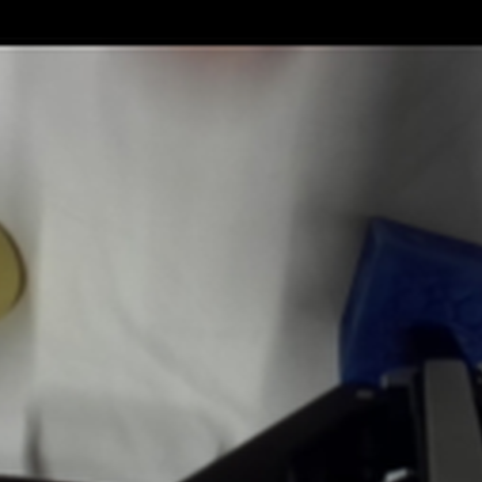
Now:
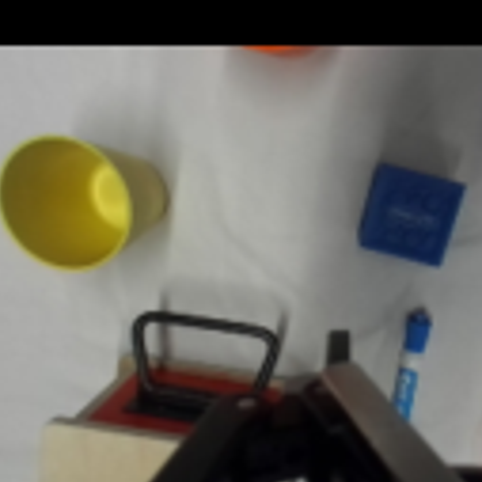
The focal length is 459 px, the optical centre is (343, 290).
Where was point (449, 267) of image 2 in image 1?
out of view
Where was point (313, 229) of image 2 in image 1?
[268, 322]
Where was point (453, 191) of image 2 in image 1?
out of view
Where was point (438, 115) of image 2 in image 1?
[476, 141]
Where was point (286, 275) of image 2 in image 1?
[227, 390]
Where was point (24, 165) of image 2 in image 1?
out of view
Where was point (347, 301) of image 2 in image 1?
hidden
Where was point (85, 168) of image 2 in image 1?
out of view
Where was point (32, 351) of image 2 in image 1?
out of view
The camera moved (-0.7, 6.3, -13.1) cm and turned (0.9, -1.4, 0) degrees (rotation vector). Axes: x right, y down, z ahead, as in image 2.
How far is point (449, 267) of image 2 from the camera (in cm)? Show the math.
In image 1: out of view, so can't triangulate
Depth by eye ≈ 34.5 cm
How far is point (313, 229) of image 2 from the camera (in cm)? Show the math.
In image 1: (268, 322)
Lens distortion: small
With the camera's turn undone = (268, 322) rotated by (-0.9, 1.4, 0) degrees = (279, 329)
Shift in y = 329 - 229 = 100 px
Pixels from centre = 329 - 290 = 39 px
Depth = (focal length · move down - pixels from centre · move ahead) / shift = (459 · 6.3 - 39 · (-13.1)) / 100 = (2891.7 - (-510.9)) / 100 = 3402.6 / 100 = 34.0 cm
